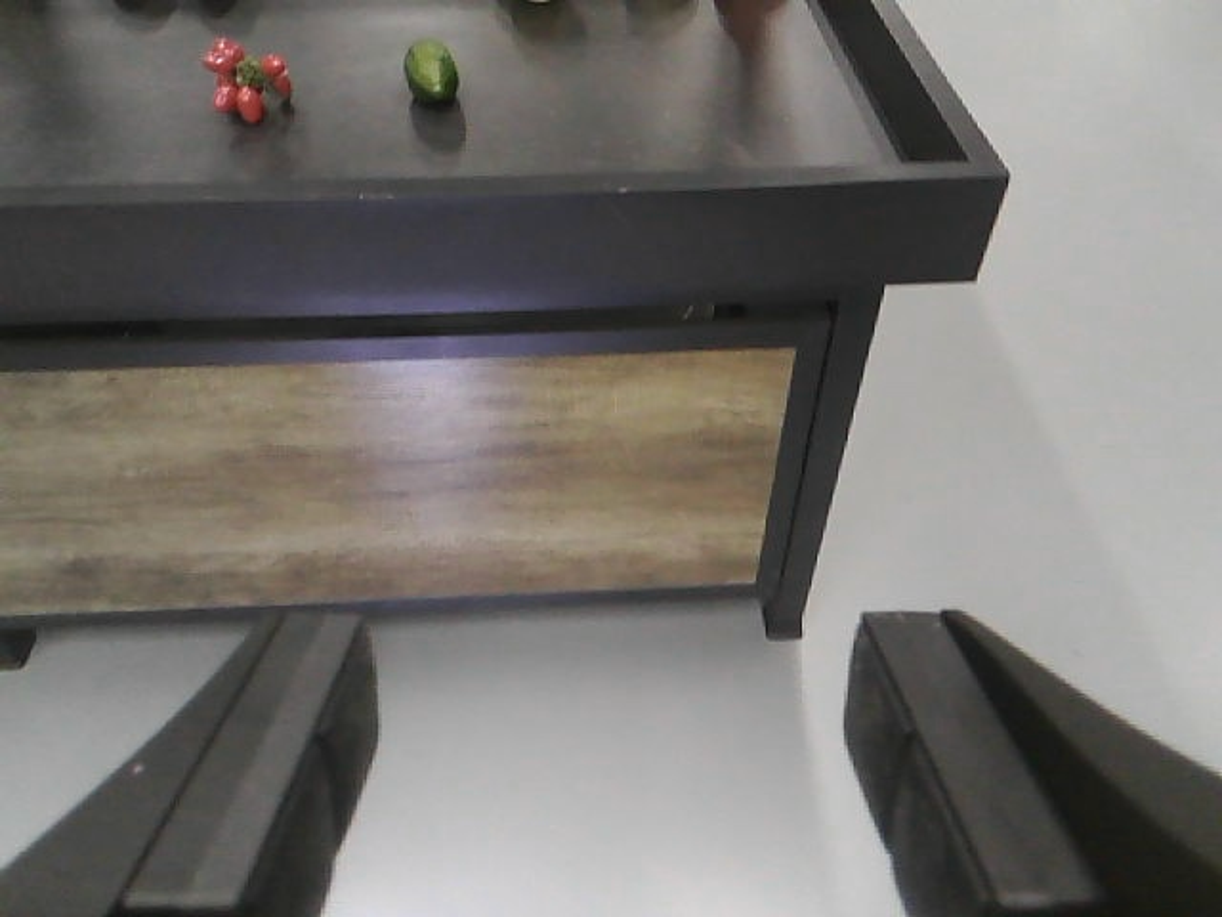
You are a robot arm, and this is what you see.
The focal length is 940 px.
> What does the large bumpy green fruit measure across? Measure in cm. No need to be exact. Answer in JSON.
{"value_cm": 5}
> How far back from the lens is the large bumpy green fruit? Measure in cm. No need to be exact. Answer in JSON.
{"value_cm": 90}
